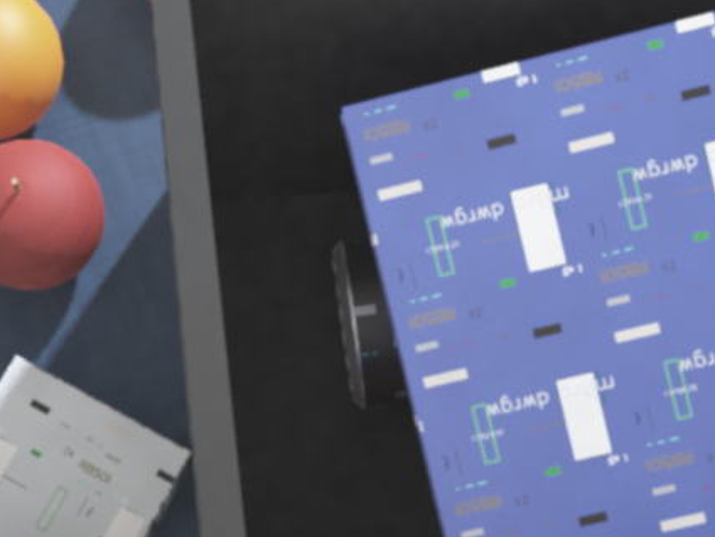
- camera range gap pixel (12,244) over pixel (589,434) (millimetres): 116
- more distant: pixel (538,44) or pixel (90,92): pixel (90,92)
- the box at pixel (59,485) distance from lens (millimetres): 451
